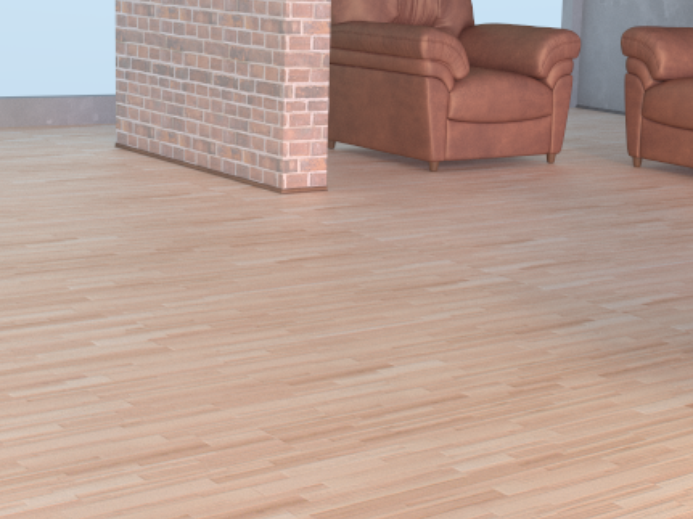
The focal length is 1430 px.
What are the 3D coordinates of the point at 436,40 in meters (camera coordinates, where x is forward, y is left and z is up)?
(6.05, -0.38, 0.93)

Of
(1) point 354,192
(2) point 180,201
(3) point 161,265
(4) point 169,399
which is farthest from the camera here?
(1) point 354,192

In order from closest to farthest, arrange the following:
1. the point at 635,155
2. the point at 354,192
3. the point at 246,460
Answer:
the point at 246,460 < the point at 354,192 < the point at 635,155

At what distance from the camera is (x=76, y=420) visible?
2.83 meters

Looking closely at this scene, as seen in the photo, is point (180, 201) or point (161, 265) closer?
point (161, 265)

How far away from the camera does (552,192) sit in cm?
578

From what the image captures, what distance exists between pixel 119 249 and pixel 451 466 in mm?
2054

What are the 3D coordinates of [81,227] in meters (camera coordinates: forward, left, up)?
(4.74, 0.85, 0.10)

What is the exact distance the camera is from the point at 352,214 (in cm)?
513

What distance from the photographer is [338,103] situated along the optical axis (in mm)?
6649

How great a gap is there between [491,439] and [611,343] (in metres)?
0.83

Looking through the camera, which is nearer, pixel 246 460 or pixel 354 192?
pixel 246 460

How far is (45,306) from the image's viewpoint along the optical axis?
12.2 ft

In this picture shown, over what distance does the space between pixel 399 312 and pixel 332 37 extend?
3.05 meters

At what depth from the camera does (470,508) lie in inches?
94.4

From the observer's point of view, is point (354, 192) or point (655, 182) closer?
point (354, 192)

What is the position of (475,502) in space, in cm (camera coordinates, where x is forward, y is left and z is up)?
(243, -22, -41)

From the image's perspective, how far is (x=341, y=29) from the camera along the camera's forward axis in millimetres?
6480

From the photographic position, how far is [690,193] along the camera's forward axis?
5866mm

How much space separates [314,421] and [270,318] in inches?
32.3

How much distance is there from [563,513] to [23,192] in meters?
3.43

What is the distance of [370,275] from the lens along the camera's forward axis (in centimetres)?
415

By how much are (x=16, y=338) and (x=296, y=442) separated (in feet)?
3.17
